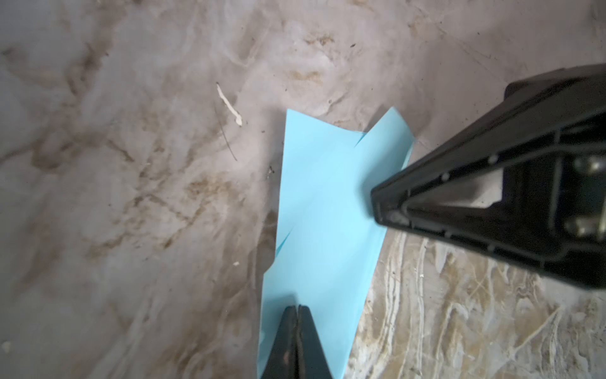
Q1. Which of point (449, 339) or point (298, 340) is the shorter distance from the camera? Reply in plain English.
A1. Point (449, 339) and point (298, 340) differ in depth, and the closer of them is point (298, 340).

Q2. If I'm looking through this camera, how far away is point (135, 357)? Reply in plain English.
A2. Point (135, 357) appears at a camera distance of 0.080 meters.

Q3. How far from the camera would you say point (318, 24) is? Reply in plain English.
A3. In this image, the depth of point (318, 24) is roughly 0.109 meters.

Q4. Where along the depth axis is point (163, 210), counting from the camera? Reply in plain English.
A4. From the lens, point (163, 210) is about 0.085 meters away.

Q5. Give the depth of point (125, 40) relative to the camera. Reply in plain English.
A5. The distance from the camera to point (125, 40) is 0.084 meters.

Q6. What depth does the camera see point (423, 167) at? Reply in plain English.
A6. By my estimate, point (423, 167) is 0.092 meters from the camera.

Q7. What distance separates point (125, 40) from point (298, 340)? Reply in plain English.
A7. The vector from point (125, 40) to point (298, 340) has a length of 0.125 meters.

